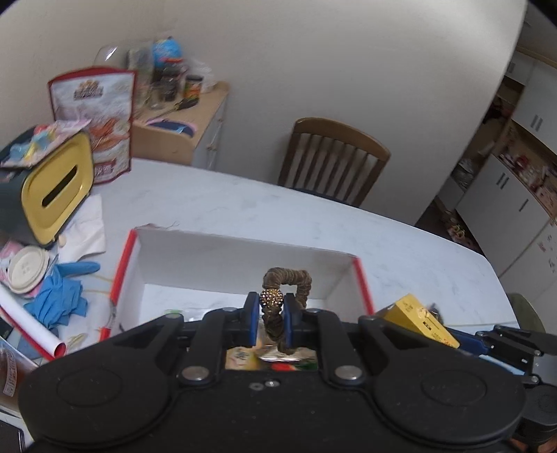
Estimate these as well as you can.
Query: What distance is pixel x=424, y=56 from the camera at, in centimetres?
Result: 79.1
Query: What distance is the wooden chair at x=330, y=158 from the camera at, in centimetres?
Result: 112.0
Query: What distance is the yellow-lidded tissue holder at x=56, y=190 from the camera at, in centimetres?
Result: 28.5
